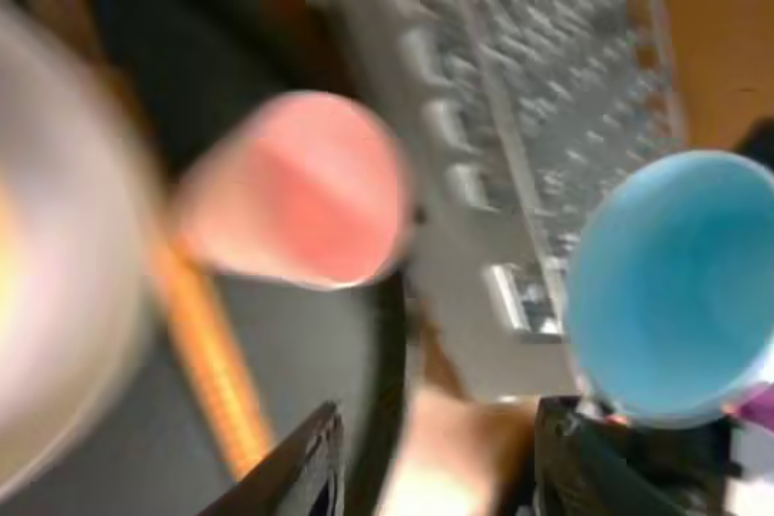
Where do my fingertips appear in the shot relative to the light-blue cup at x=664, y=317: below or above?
below

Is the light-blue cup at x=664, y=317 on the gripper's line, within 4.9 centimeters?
nope

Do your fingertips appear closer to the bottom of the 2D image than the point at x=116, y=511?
nope

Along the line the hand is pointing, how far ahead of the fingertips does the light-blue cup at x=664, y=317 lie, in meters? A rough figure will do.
approx. 0.05 meters

